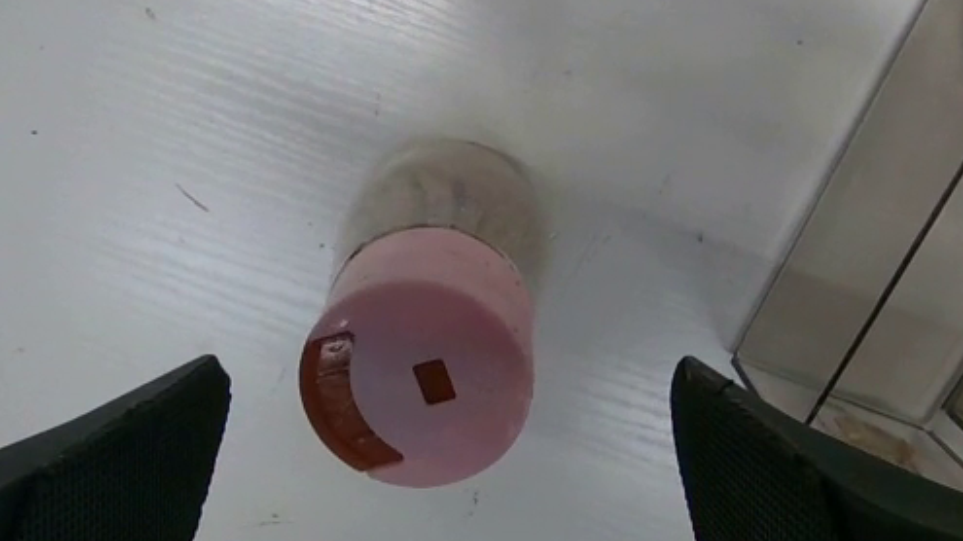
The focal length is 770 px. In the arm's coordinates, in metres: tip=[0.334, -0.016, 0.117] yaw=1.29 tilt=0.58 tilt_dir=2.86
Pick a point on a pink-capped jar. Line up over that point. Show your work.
Pink-capped jar: at (417, 376)
Spot straight below the gripper: (443, 366)
Gap right in the image ≈ -0.005 m
Gap up in the image ≈ -0.001 m
Image right, in the arm's axes = (cos(yaw), sin(yaw)) = (cos(1.29), sin(1.29)) = (0.277, 0.961)
Image up, in the arm's axes = (-sin(yaw), cos(yaw)) = (-0.961, 0.277)
Move = gap right * image right + gap up * image up = -0.005 * (0.277, 0.961) + (-0.001) * (-0.961, 0.277) = (0.000, -0.005) m
Goal = tip + move = (0.334, -0.016) + (0.000, -0.005) = (0.334, -0.021) m
Length of the move = sqrt(0.000^2 + (-0.005)^2) = 0.005 m
Lined up before the move (within 0.02 m)? 0.005 < 0.02, so yes
